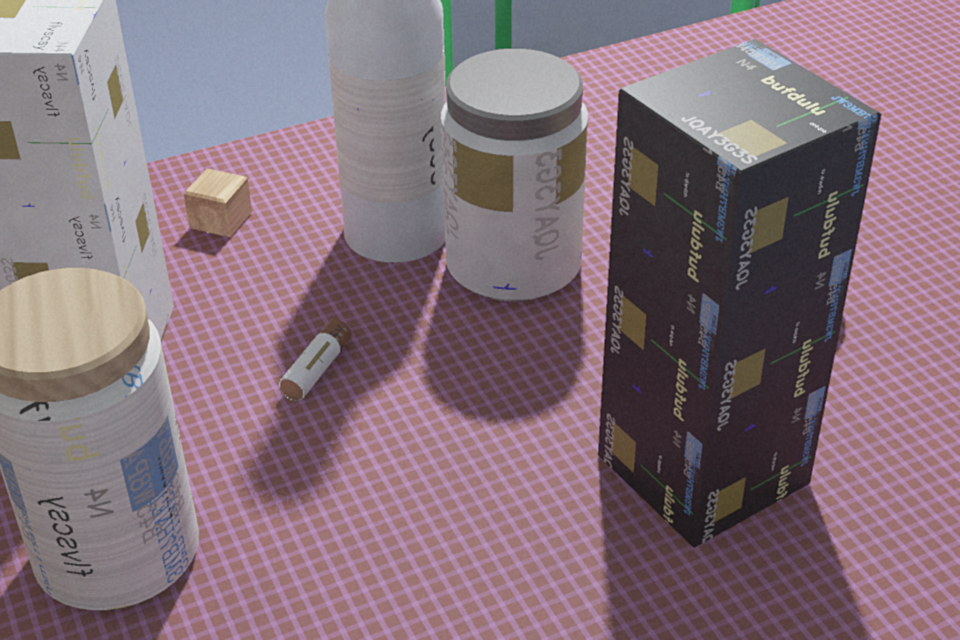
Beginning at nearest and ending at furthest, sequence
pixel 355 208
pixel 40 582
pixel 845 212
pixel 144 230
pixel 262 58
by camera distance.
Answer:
1. pixel 845 212
2. pixel 40 582
3. pixel 144 230
4. pixel 355 208
5. pixel 262 58

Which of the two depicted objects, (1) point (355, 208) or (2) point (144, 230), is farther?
(1) point (355, 208)

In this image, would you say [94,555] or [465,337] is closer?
[94,555]

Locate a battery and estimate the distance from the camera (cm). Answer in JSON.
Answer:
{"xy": [315, 360], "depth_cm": 71.4}

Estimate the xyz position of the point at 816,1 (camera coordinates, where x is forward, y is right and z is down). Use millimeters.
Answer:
(1027, 240, -227)

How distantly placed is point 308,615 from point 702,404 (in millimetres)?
188

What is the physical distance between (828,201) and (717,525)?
164mm

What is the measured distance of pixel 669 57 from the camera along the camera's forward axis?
96.8 centimetres

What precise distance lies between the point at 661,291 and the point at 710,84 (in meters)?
0.085

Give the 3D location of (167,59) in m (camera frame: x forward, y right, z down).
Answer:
(2.348, -0.510, -0.425)

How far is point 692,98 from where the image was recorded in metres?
0.545

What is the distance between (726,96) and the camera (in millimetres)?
546

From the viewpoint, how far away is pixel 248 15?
2.461 m

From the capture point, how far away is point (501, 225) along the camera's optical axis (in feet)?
2.397

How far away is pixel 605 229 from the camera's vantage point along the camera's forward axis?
0.818 metres

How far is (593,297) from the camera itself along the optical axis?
0.771m

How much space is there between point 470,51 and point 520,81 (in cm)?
167.0

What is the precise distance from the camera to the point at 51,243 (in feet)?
2.168

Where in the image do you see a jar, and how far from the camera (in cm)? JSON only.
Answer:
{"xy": [91, 440], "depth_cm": 54.5}
